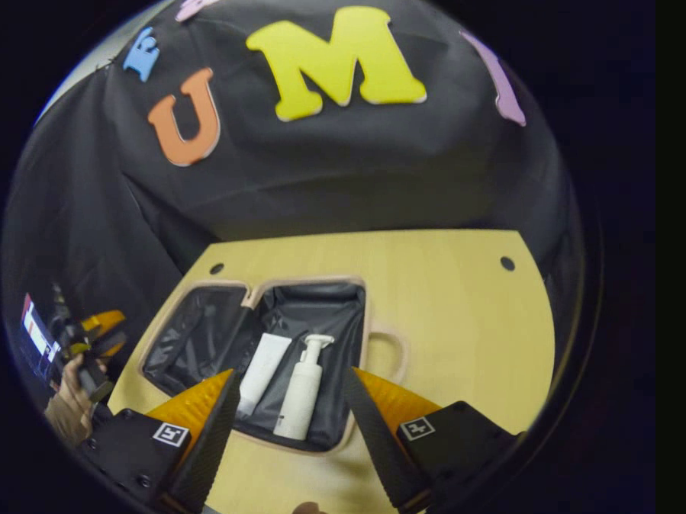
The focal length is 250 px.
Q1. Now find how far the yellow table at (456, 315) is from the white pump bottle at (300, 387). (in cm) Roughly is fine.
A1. A string stretched from the white pump bottle at (300, 387) to the yellow table at (456, 315) would measure 32 centimetres.

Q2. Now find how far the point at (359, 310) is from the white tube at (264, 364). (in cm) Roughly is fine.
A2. A string stretched from the white tube at (264, 364) to the point at (359, 310) would measure 20 centimetres.

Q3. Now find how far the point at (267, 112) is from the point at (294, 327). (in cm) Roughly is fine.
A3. A string stretched from the point at (294, 327) to the point at (267, 112) would measure 57 centimetres.

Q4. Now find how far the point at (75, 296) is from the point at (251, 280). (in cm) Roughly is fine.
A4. A string stretched from the point at (251, 280) to the point at (75, 296) would measure 67 centimetres.

